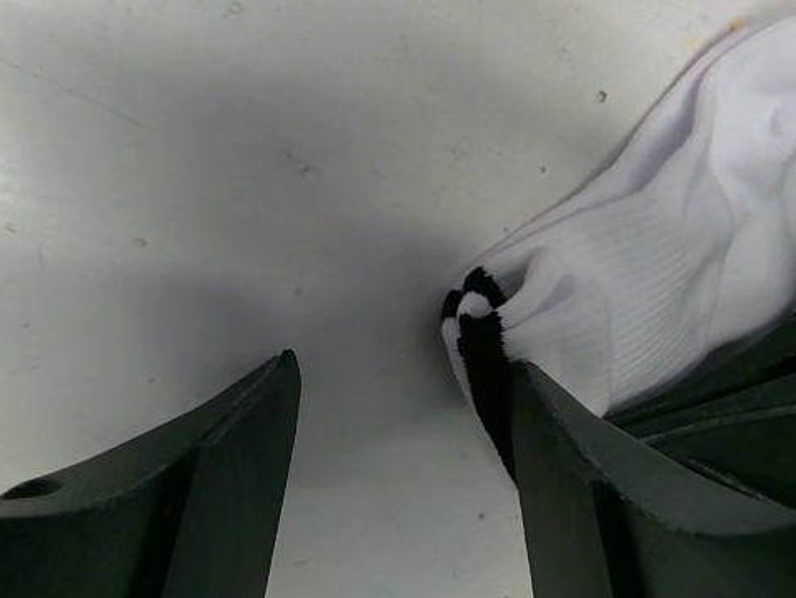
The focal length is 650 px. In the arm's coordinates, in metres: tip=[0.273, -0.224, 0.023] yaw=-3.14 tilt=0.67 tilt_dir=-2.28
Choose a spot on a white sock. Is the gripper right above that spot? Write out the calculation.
White sock: pixel (731, 225)
Where the gripper would land: (378, 347)
Offset right in the image ≈ 0.112 m
Offset up in the image ≈ 0.020 m
Image right, in the arm's axes = (cos(yaw), sin(yaw)) = (cos(-3.14), sin(-3.14)) = (-1.000, -0.002)
Image up, in the arm's axes = (-sin(yaw), cos(yaw)) = (0.002, -1.000)
Move = offset right × image right + offset up × image up = 0.112 × (-1.000, -0.002) + 0.020 × (0.002, -1.000) = (-0.112, -0.020) m
Target = tip + move = (0.273, -0.224) + (-0.112, -0.020) = (0.161, -0.244) m
Length of the move = √((-0.112)² + (-0.020)²) = 0.114 m
Lined up (within 0.02 m)? 0.114 ≥ 0.02, so no
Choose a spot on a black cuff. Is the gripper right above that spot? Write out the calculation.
Black cuff: pixel (477, 333)
Where the gripper would land: (378, 347)
Offset right in the image ≈ 0.020 m
Offset up in the image ≈ 0.005 m
Image right, in the arm's axes = (cos(yaw), sin(yaw)) = (cos(-3.14), sin(-3.14)) = (-1.000, -0.002)
Image up, in the arm's axes = (-sin(yaw), cos(yaw)) = (0.002, -1.000)
Move = offset right × image right + offset up × image up = 0.020 × (-1.000, -0.002) + 0.005 × (0.002, -1.000) = (-0.020, -0.005) m
Target = tip + move = (0.273, -0.224) + (-0.020, -0.005) = (0.253, -0.229) m
Length of the move = √((-0.020)² + (-0.005)²) = 0.021 m
Lined up (within 0.02 m)? 0.021 ≥ 0.02, so no
